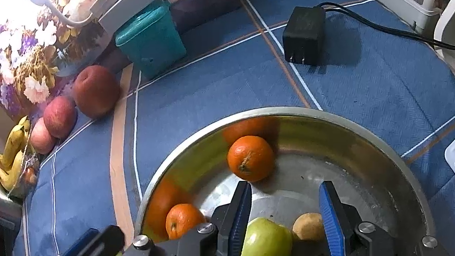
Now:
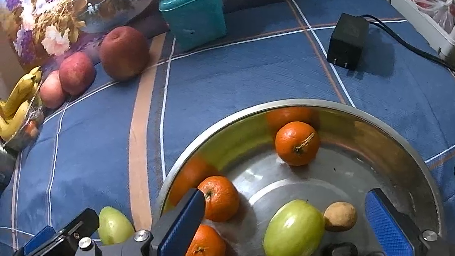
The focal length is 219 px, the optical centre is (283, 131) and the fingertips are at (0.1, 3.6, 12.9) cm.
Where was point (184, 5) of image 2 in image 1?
[137, 35]
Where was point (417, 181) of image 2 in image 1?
[394, 178]
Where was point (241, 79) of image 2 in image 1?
[202, 97]
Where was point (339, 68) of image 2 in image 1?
[300, 66]
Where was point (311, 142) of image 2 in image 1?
[255, 157]
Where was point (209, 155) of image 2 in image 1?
[177, 179]
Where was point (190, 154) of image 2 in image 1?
[155, 184]
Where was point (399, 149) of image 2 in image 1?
[367, 146]
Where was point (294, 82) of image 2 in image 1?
[253, 91]
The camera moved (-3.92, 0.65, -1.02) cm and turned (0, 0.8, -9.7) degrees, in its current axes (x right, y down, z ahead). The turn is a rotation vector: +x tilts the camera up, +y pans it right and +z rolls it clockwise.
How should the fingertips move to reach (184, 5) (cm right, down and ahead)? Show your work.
Match in image 1: (137, 35)
Lens distortion: too large to triangulate
Depth by eye ≈ 20.8 cm
Right of the camera ≈ -11.7 cm
Down from the camera ≈ -15.0 cm
Offset = (right, down, depth) - fingertips = (-11.7, -15.0, 20.8) - (0.1, 3.6, 12.9) = (-11.8, -18.6, 7.9) cm
If I closed now, would that point be between the fingertips? no
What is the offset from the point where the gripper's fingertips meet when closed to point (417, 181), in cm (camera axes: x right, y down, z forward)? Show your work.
Match in image 1: (394, 178)
Lens distortion: too large to triangulate
Depth by eye ≈ 15.6 cm
Right of the camera ≈ 11.3 cm
Down from the camera ≈ 4.2 cm
Offset = (right, down, depth) - fingertips = (11.3, 4.2, 15.6) - (0.1, 3.6, 12.9) = (11.2, 0.6, 2.7) cm
If I closed now, would that point be between the fingertips? no
